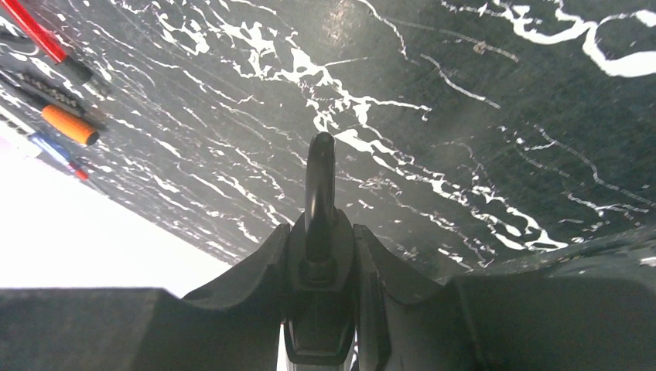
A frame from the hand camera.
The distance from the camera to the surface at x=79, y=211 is 72.2 cm.
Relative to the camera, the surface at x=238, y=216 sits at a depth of 48.2 cm.
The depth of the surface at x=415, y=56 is 18.5 cm.
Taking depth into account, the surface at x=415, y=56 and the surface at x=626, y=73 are 9.7 cm apart.
